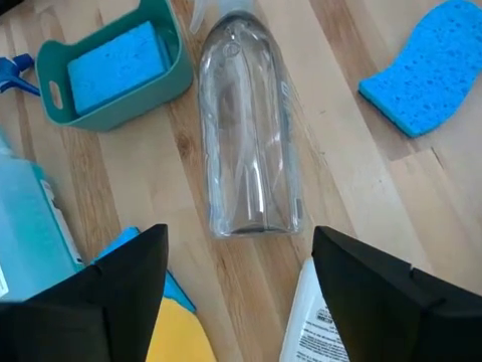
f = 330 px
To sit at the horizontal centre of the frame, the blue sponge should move left.
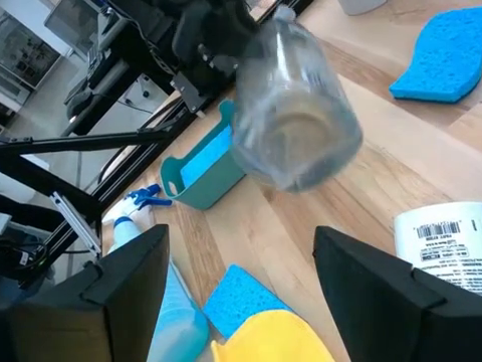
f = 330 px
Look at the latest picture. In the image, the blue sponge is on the right.
